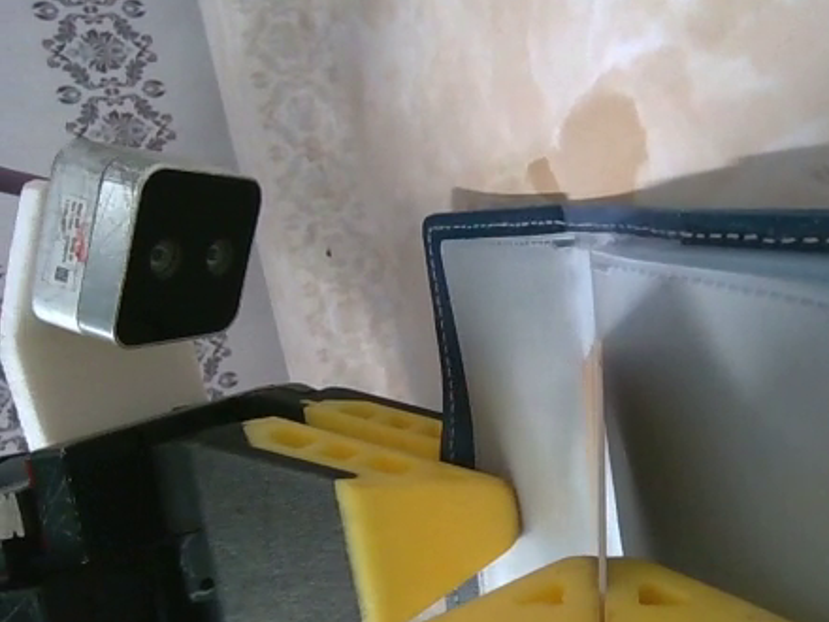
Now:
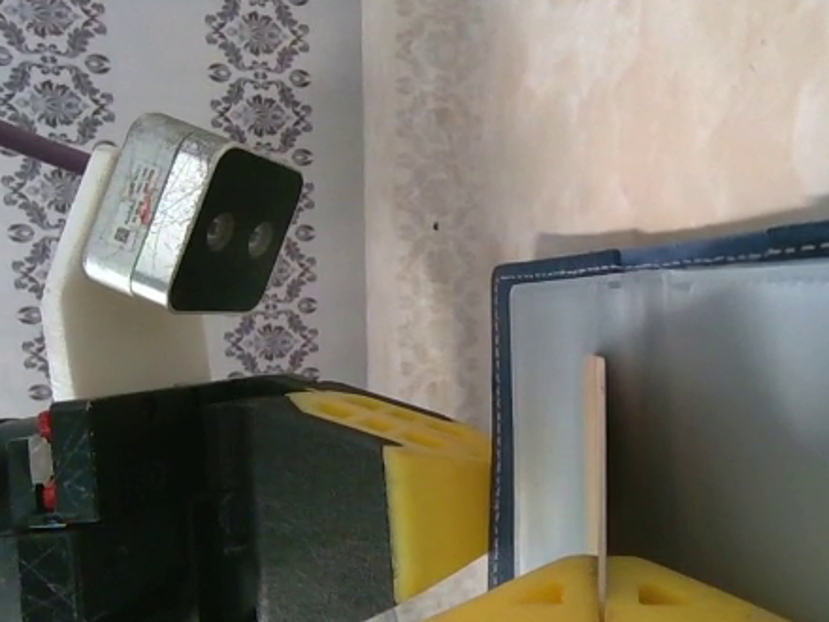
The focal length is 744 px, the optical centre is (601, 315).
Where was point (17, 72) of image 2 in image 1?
out of view
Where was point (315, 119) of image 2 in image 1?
[177, 127]
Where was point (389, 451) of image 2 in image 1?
moved
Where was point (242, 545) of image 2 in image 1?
moved
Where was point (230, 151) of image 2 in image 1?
moved
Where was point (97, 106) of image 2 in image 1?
out of view
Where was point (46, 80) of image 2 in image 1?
out of view
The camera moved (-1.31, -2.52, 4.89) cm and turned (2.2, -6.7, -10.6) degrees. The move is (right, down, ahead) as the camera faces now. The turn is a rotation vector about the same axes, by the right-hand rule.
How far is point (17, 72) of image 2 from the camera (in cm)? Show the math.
Match in image 1: out of view, so can't triangulate
Depth ≈ 50.5 cm
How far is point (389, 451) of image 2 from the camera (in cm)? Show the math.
Match in image 1: it moved, so can't triangulate
Depth ≈ 15.8 cm
